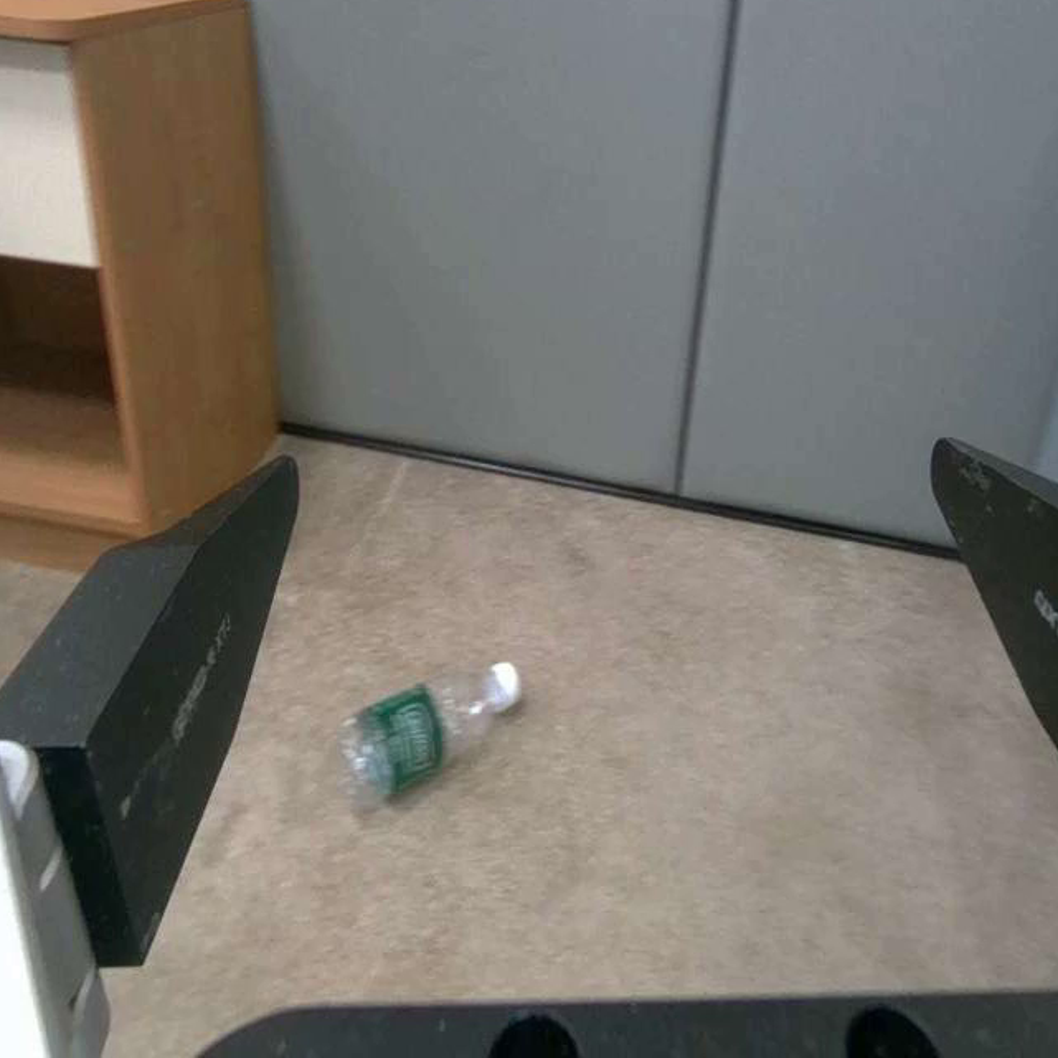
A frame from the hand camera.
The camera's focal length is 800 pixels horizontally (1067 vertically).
Prompt: Tell me the actual length of the bottle.
(A) 6.6 in (B) 9.3 in
Response: (A) 6.6 in

Prompt: What distance separates the bottle from the camera?
(A) 26.6 in (B) 12.5 in
Response: (A) 26.6 in

